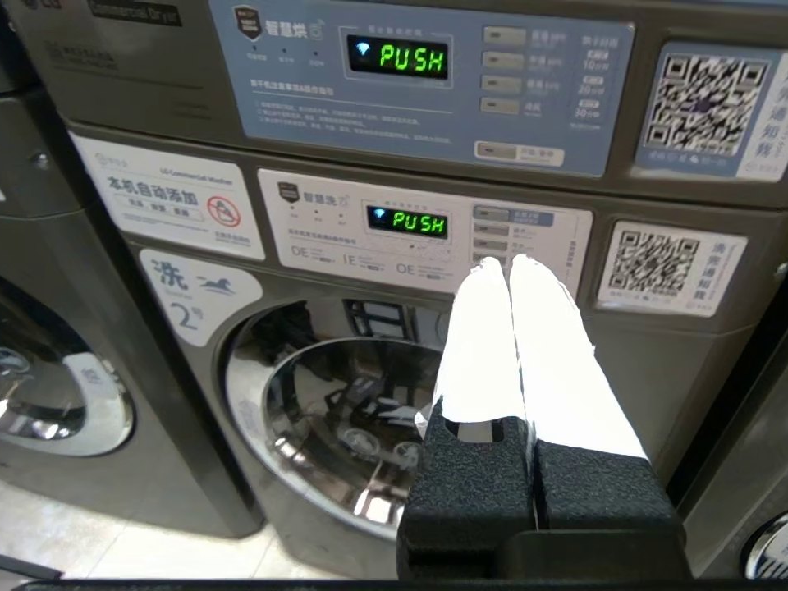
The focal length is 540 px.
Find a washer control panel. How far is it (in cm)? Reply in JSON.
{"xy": [420, 230], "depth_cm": 46.0}
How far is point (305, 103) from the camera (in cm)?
39.7
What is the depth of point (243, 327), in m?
0.62
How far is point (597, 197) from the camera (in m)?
0.41
